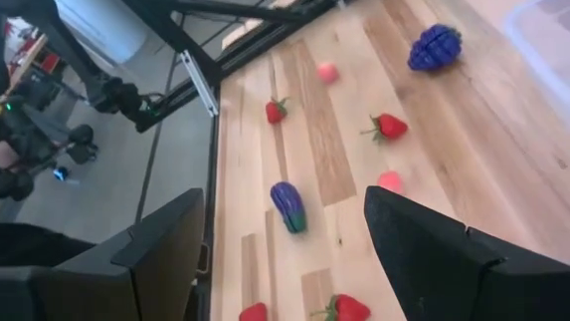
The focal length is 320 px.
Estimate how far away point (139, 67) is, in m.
3.88
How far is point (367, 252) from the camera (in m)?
0.34
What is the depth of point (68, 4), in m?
3.56
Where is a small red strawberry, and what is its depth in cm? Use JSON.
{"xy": [391, 128], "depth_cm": 38.0}
